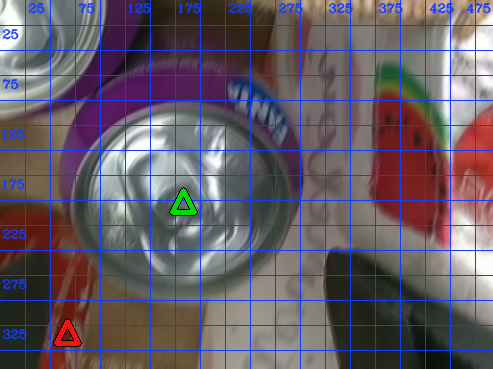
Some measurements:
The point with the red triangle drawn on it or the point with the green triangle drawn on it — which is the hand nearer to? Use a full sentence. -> The jaws are nearer to one of the point with the red triangle drawn on it and the point with the green triangle drawn on it, namely the point with the green triangle drawn on it.
